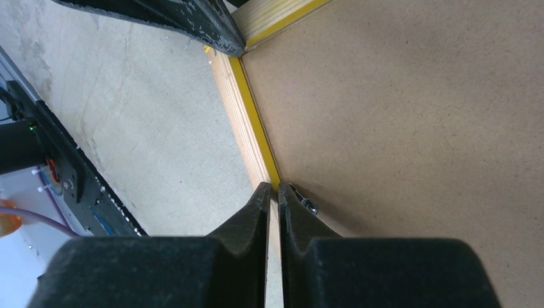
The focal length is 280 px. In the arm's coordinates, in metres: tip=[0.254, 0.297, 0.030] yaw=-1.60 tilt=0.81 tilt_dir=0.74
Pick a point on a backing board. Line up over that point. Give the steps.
Backing board: at (397, 128)
Going straight down, the gripper lands at: (282, 181)
Offset right in the picture ~ 0.056 m
Offset up in the picture ~ 0.038 m
Picture right, in the arm's axes = (cos(yaw), sin(yaw)) = (cos(-1.60), sin(-1.60)) = (-0.029, -1.000)
Picture up, in the arm's axes = (-sin(yaw), cos(yaw)) = (1.000, -0.029)
Move = offset right * picture right + offset up * picture up = 0.056 * (-0.029, -1.000) + 0.038 * (1.000, -0.029) = (0.036, -0.057) m
Goal = tip + move = (0.254, 0.297) + (0.036, -0.057) = (0.290, 0.240) m
Distance to move = sqrt(0.036**2 + (-0.057)**2) = 0.067 m
Lined up to begin with (within 0.02 m)? 0.067 >= 0.02, so no
